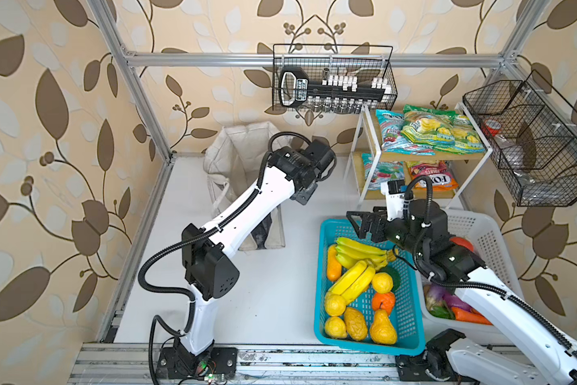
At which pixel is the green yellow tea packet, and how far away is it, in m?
(422, 125), 0.757 m
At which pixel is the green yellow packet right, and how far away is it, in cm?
(467, 139), 76.2 cm
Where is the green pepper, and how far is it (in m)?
(442, 311), 0.775 m
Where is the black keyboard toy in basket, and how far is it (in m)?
(336, 91), 0.845 m
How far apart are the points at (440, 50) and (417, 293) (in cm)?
73.4
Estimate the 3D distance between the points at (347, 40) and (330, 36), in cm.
5.2
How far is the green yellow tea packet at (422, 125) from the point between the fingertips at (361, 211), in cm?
26.8
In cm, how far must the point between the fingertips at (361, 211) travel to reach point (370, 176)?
10.5
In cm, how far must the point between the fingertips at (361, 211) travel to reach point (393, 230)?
12.5
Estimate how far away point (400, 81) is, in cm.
98.7
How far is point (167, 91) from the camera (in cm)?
103.7
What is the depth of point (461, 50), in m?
0.933
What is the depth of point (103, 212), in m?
0.880
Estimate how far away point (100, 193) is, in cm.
85.7
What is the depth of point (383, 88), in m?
0.844
